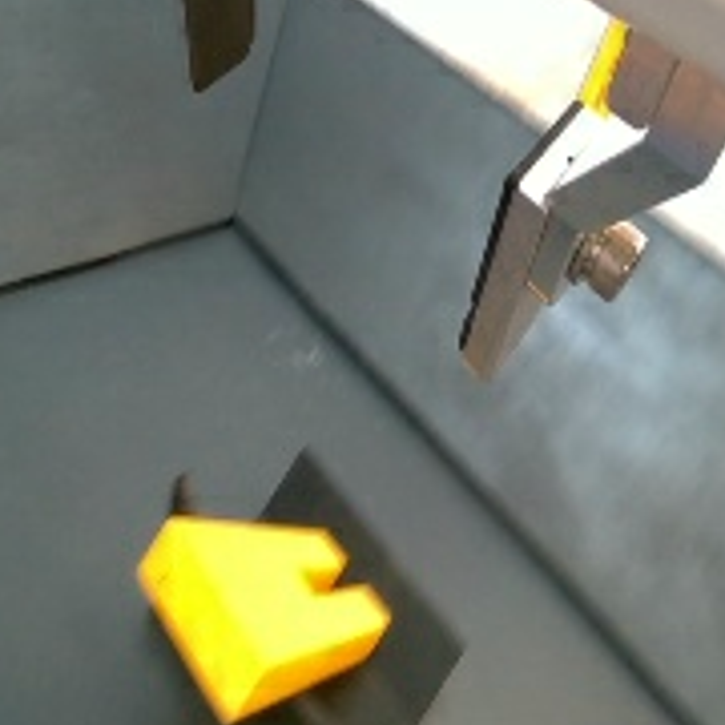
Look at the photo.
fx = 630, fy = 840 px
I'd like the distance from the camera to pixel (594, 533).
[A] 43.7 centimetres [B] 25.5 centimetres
A
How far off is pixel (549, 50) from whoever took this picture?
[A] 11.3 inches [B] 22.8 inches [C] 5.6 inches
B
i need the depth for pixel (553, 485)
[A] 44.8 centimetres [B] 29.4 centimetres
A
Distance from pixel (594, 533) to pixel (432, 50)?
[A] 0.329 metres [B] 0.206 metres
A
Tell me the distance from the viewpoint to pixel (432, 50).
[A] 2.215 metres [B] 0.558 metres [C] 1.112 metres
B
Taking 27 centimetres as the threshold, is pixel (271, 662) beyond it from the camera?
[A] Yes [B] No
B
